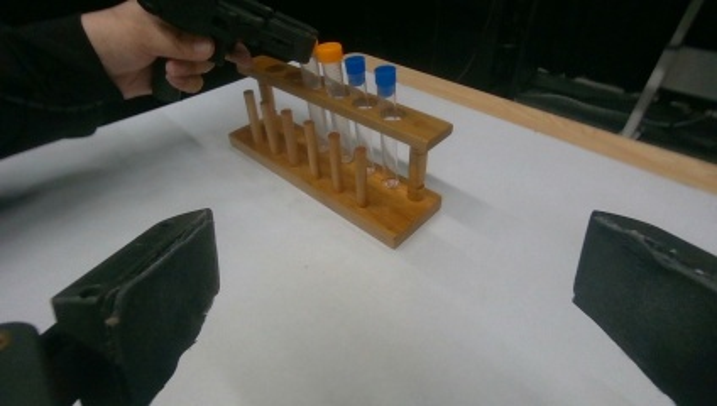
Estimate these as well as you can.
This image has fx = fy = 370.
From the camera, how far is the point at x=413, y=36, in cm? Close to 157.5 centimetres.
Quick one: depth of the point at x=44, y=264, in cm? It's about 29.3 centimetres away.
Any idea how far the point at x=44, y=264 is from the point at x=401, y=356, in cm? Estimated: 28.9 centimetres.
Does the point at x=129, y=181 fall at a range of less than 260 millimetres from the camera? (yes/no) No
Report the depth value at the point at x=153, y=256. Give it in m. The point at x=153, y=256 sits about 0.067 metres away.
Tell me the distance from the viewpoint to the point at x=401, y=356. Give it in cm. Somewhere near 23.0 centimetres.
